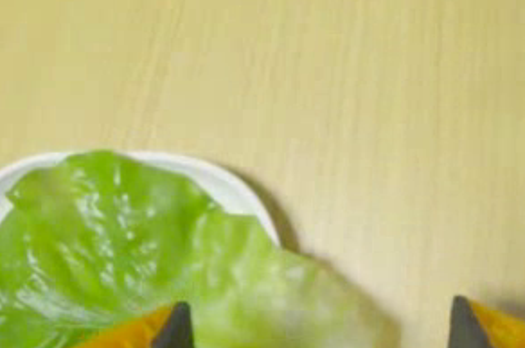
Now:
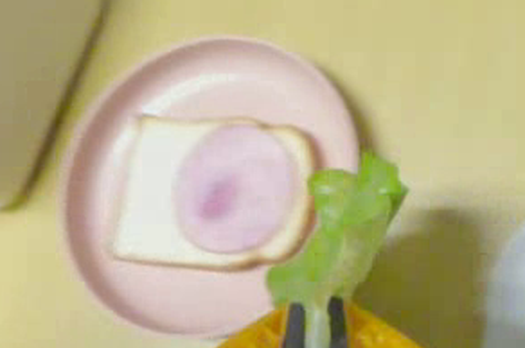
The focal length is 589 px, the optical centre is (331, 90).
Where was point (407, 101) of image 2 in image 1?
out of view
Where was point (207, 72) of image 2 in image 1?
out of view
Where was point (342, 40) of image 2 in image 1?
out of view
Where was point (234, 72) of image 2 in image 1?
out of view
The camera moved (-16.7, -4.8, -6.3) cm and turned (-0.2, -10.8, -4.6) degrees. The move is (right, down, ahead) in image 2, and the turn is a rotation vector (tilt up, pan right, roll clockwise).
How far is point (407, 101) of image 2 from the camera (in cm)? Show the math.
In image 1: out of view, so can't triangulate
Depth by eye ~ 35.1 cm
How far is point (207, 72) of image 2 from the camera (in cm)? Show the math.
In image 1: out of view, so can't triangulate
Depth by eye ~ 39.7 cm
